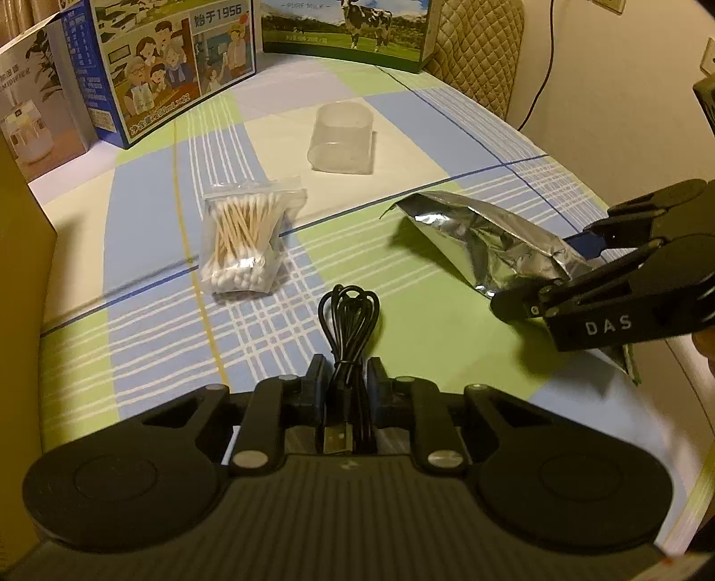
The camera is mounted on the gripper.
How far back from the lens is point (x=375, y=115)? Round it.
About 33 cm from the camera.
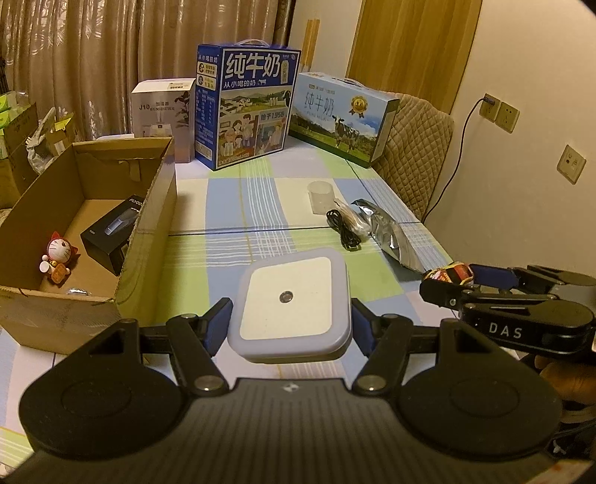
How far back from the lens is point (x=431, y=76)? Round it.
About 80 cm from the camera.
